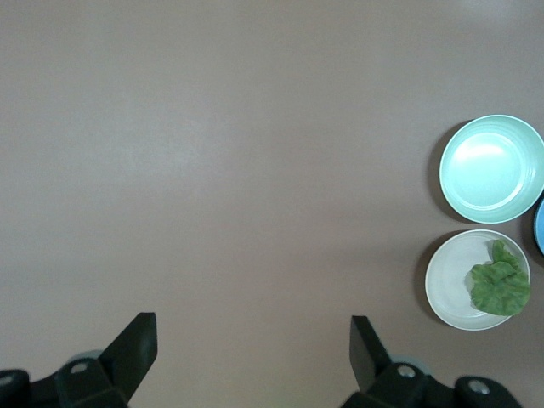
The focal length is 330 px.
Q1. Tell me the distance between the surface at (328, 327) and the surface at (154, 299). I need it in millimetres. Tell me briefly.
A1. distance from the surface at (328, 327) to the surface at (154, 299) is roughly 349 mm

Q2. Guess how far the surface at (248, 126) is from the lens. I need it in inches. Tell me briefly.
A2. Relative to the camera, the surface at (248, 126) sits at a depth of 24.2 in.

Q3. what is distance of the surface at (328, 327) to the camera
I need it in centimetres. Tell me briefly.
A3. From the viewpoint of this photo, the surface at (328, 327) is 65.3 cm away.

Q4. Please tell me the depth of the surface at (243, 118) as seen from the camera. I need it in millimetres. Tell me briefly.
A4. From the lens, the surface at (243, 118) is about 612 mm away.

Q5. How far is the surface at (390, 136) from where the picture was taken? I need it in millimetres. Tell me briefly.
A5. From where the picture was taken, the surface at (390, 136) is about 615 mm away.

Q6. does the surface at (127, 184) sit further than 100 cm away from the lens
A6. no

